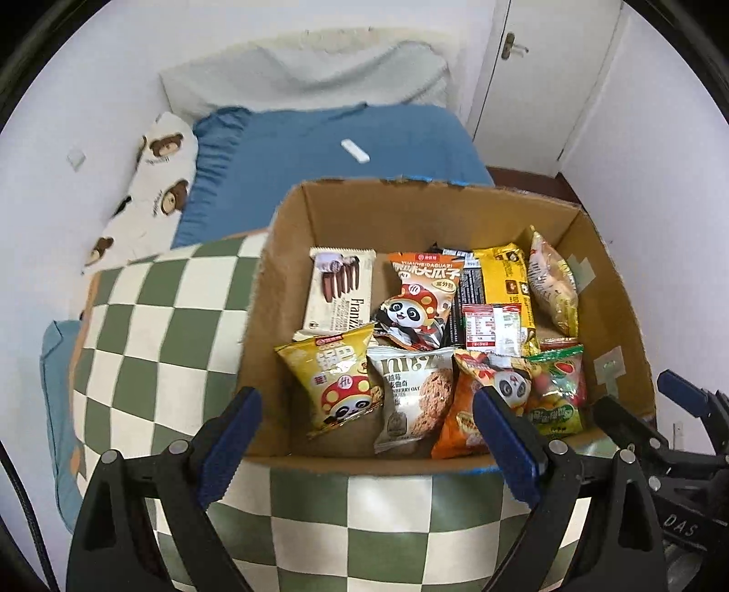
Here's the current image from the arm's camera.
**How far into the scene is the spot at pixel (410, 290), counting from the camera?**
Approximately 263 millimetres

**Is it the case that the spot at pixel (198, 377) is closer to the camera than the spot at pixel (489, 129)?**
Yes

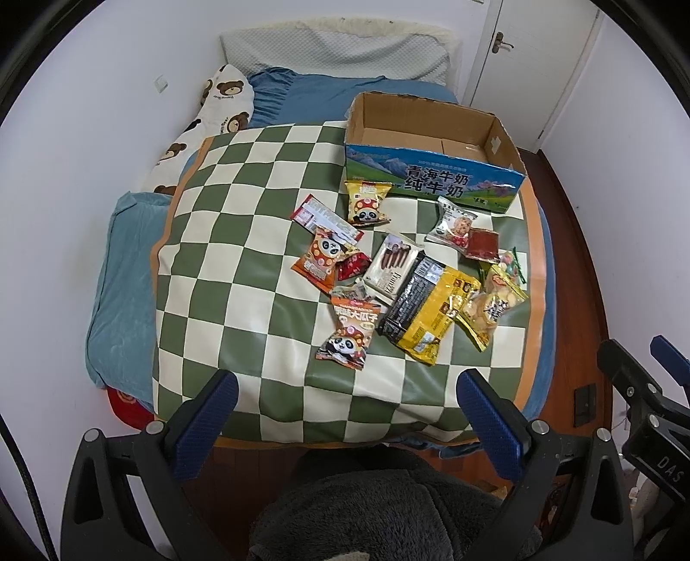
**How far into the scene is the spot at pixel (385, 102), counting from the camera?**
Approximately 504 millimetres

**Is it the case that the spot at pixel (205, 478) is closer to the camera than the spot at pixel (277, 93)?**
Yes

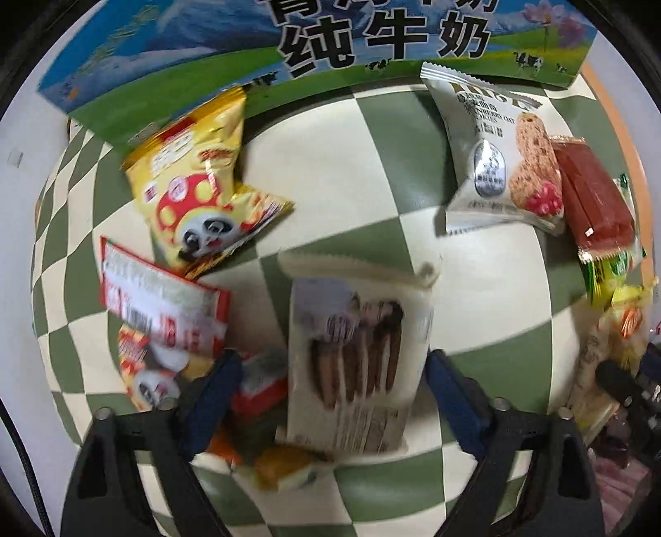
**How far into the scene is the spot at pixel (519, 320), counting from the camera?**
Approximately 91 millimetres

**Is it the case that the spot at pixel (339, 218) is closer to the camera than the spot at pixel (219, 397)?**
No

